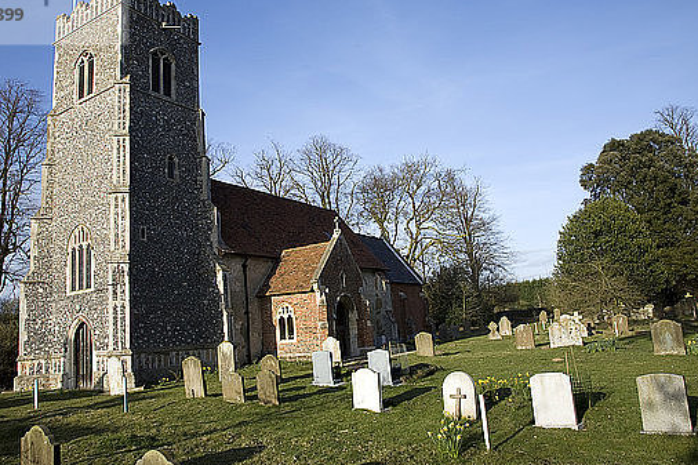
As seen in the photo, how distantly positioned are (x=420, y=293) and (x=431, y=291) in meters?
3.47

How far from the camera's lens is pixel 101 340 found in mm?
17986

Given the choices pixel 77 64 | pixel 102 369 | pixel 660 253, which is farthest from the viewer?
pixel 660 253

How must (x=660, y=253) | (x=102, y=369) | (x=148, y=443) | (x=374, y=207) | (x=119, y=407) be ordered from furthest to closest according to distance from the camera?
(x=374, y=207)
(x=660, y=253)
(x=102, y=369)
(x=119, y=407)
(x=148, y=443)

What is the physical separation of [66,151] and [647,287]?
108 feet

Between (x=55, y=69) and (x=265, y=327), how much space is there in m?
14.3

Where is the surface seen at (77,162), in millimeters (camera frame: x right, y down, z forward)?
(-10750, -2787, 20437)

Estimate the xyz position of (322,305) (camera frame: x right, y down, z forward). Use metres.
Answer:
(-1.08, 2.90, 20.90)

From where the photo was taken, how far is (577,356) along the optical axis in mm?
17724

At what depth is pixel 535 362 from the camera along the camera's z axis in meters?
16.8

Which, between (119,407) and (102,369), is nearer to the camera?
(119,407)

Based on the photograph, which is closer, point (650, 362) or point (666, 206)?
point (650, 362)

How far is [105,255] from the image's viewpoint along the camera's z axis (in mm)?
18643

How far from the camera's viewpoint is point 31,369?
64.8ft

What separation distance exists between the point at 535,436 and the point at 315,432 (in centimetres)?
387

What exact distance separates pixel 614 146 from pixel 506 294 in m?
14.9

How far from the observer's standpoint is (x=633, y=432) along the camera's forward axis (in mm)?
8446

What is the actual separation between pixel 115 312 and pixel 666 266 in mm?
34093

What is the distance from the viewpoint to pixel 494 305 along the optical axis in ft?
145

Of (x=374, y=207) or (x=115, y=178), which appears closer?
(x=115, y=178)

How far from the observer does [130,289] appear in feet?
58.2

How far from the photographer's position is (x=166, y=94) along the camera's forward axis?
21.4 meters

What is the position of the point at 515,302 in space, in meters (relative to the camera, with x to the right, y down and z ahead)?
(16.30, 6.90, 52.14)
